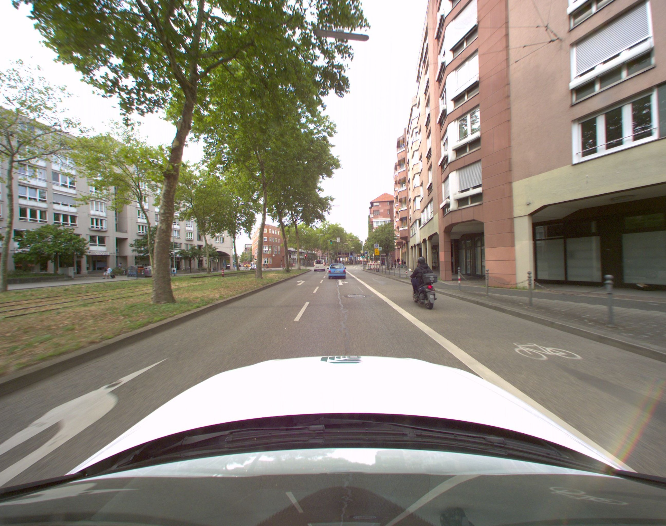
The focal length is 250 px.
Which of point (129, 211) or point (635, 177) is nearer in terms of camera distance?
point (635, 177)

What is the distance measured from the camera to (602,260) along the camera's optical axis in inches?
407

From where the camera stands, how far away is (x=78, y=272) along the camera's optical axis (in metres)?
38.3

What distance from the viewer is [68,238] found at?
2925 centimetres

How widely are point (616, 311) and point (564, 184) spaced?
5253mm

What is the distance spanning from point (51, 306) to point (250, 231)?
37.5 m

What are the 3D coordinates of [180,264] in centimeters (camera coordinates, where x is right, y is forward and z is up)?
(-3630, 5747, -78)

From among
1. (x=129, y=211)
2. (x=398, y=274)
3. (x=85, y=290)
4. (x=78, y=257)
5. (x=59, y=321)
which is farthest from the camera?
(x=129, y=211)

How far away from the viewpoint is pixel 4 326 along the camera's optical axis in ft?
18.4

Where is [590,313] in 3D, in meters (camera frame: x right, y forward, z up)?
(6.20, 6.11, -1.26)

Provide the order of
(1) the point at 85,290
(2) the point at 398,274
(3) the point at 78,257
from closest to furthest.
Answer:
1. (1) the point at 85,290
2. (2) the point at 398,274
3. (3) the point at 78,257

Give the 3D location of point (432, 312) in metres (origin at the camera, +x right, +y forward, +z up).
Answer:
(2.77, 7.27, -1.48)

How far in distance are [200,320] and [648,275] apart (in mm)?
15508

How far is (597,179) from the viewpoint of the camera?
8431mm

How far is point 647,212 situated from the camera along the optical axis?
919cm

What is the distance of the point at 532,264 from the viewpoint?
42.4ft

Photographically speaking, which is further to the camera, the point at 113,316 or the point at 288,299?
the point at 288,299

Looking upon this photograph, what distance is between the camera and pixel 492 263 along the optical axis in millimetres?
11806

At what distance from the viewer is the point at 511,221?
10.9 metres

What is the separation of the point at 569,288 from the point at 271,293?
12.7 meters

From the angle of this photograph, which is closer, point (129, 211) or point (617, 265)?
point (617, 265)

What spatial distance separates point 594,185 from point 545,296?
407cm

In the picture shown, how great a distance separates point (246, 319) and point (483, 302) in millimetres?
7630
